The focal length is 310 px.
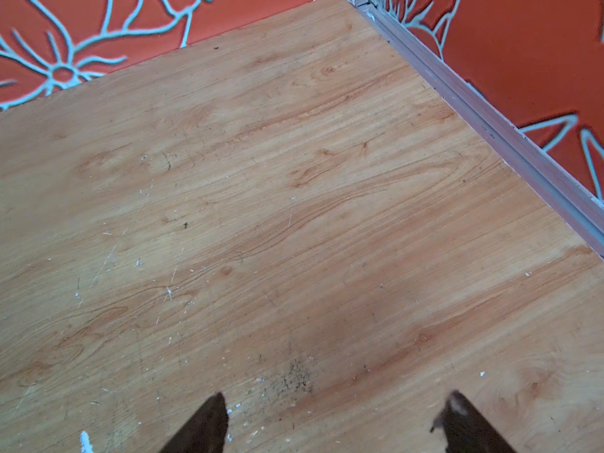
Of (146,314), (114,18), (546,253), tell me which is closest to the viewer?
(546,253)

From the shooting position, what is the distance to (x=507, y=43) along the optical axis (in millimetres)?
310

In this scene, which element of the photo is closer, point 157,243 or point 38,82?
point 157,243

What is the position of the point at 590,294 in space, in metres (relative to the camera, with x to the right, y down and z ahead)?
(0.204, 0.045, 0.193)

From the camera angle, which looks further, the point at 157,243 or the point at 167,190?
the point at 167,190

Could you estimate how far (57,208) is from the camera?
0.330m

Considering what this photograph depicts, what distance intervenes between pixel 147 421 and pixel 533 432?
0.795 ft

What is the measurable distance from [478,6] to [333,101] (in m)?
0.193

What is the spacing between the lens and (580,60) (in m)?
0.249

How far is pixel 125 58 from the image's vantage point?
466 mm

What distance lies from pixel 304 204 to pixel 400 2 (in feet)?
1.241

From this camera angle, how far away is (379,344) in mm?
206

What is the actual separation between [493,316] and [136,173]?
1.136 feet

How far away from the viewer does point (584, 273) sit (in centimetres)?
20.1

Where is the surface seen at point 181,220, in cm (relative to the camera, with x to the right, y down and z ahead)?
(-10.7, -0.4, 29.3)

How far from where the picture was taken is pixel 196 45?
0.443 m

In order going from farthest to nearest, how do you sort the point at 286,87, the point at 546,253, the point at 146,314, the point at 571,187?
the point at 286,87, the point at 571,187, the point at 146,314, the point at 546,253

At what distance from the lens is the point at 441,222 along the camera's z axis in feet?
0.797

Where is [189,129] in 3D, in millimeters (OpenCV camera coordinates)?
(-121, -100, 356)

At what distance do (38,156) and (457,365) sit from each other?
46.2cm

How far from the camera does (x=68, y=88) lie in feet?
1.434

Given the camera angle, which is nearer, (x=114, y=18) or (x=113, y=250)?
(x=113, y=250)

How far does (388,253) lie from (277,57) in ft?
0.947
